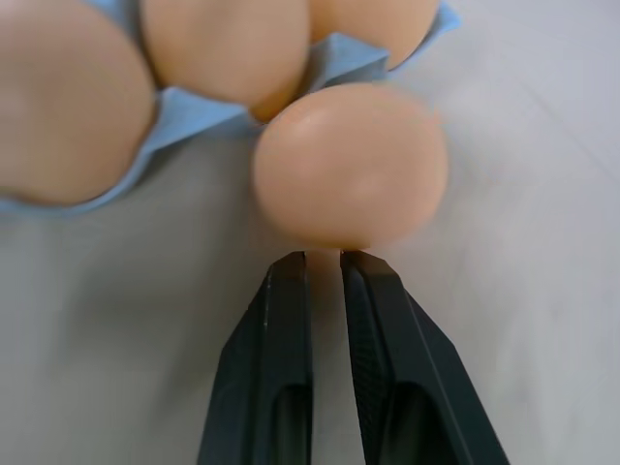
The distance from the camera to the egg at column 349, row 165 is 3 inches.
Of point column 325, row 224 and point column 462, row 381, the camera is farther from point column 325, row 224.
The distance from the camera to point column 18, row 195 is 3 inches.
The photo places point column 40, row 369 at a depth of 3 inches.
